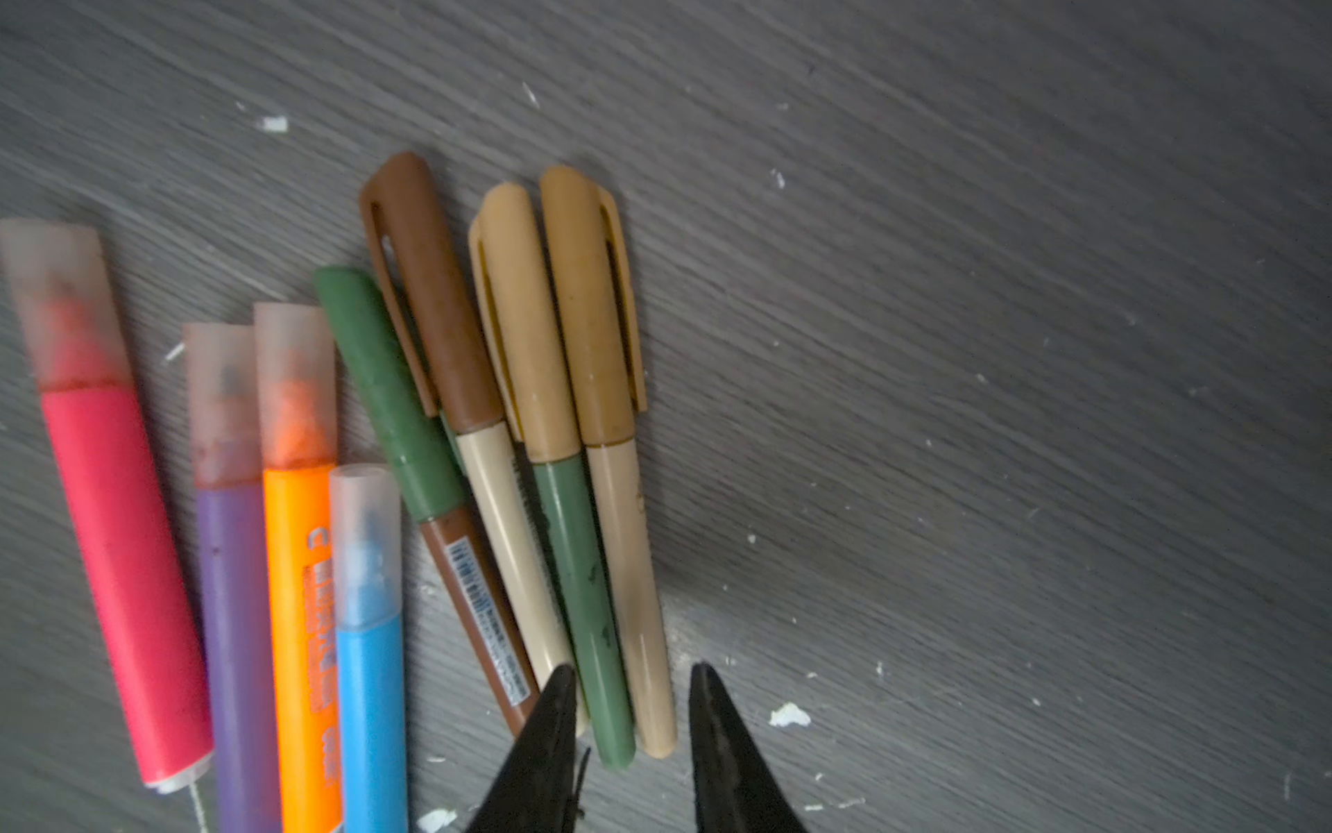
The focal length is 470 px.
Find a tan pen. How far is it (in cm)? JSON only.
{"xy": [585, 238], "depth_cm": 10.3}
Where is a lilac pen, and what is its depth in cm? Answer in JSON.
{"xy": [219, 345], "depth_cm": 10.4}
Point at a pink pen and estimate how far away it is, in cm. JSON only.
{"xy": [141, 646], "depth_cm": 11.5}
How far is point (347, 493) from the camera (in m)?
0.11
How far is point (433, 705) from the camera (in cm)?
13.0
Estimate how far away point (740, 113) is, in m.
0.11
